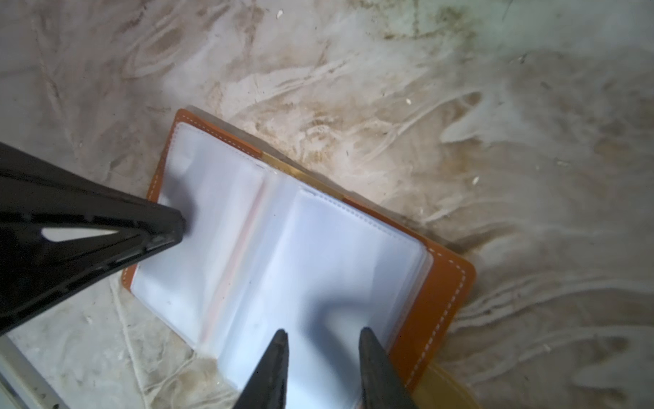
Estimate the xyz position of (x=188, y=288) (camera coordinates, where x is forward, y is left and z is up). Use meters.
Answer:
(0.126, 0.073, -0.041)

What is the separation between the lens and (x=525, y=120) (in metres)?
0.091

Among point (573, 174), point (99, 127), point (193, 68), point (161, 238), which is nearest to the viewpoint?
point (573, 174)

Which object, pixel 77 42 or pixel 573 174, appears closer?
pixel 573 174

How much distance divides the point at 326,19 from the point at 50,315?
25.5 cm

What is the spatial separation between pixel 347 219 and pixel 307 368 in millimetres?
64

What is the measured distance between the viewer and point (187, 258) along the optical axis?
0.126 meters

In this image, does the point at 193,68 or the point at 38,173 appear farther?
the point at 193,68

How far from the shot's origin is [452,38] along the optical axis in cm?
9.8

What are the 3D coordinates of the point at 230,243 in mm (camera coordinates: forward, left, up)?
(119, 48, -18)

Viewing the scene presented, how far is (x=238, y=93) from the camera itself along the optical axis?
0.125m

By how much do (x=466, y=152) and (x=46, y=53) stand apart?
0.278 meters

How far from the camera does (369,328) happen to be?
0.327 ft

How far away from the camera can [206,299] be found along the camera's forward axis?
12.3cm

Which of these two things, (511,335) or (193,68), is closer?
(511,335)

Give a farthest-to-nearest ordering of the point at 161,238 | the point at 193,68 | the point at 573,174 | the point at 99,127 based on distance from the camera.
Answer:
the point at 99,127, the point at 193,68, the point at 161,238, the point at 573,174

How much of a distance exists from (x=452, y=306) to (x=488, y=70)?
0.086 meters

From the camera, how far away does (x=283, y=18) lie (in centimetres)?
11.8

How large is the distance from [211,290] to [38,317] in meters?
0.161

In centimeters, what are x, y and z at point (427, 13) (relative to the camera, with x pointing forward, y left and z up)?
(10.1, -4.1, 7.4)

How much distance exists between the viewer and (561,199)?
0.289 ft

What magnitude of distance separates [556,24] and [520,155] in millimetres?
45

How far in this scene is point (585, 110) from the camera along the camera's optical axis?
0.283ft
